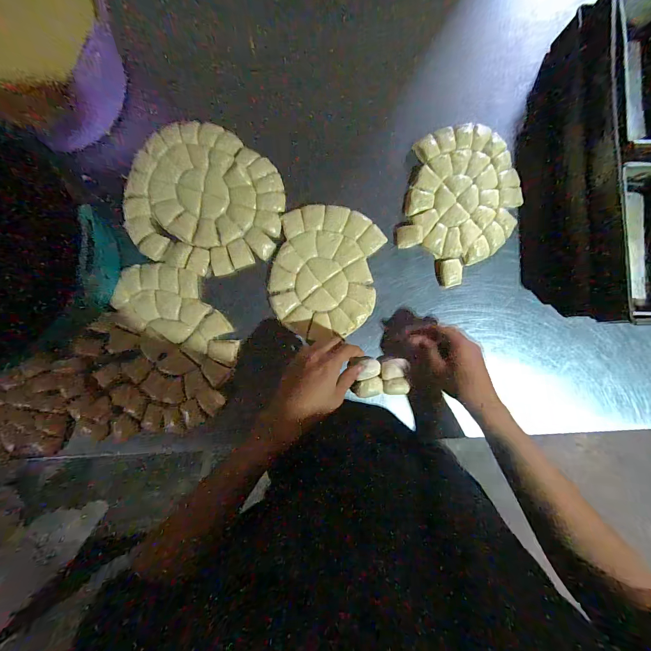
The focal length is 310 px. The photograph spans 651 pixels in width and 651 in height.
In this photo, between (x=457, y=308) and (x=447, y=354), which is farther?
(x=457, y=308)

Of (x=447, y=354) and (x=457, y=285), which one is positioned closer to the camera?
(x=447, y=354)

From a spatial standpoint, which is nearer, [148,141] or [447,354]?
[447,354]

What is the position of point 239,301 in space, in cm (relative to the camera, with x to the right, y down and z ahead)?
(-13.9, -3.9, 51.0)

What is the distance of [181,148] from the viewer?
1.622 ft

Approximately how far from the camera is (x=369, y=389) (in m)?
0.50

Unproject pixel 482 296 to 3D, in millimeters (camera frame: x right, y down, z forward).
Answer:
(262, -49, 524)

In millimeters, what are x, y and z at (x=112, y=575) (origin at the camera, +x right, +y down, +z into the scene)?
(-243, 285, 358)

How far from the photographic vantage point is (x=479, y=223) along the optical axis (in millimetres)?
499

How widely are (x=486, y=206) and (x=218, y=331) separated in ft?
1.54

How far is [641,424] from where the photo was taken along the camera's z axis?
0.55 m

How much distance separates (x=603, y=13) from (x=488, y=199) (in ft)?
0.85

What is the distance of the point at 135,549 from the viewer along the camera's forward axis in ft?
1.27

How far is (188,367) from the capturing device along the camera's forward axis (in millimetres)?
503

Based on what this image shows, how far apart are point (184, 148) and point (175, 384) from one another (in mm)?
374

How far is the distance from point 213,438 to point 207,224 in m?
0.34

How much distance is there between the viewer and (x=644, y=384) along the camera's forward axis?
539mm

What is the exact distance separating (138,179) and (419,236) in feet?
1.49

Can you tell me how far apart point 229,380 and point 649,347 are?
69.6cm

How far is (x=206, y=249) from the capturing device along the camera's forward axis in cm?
50.0

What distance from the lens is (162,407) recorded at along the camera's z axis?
49.7 centimetres
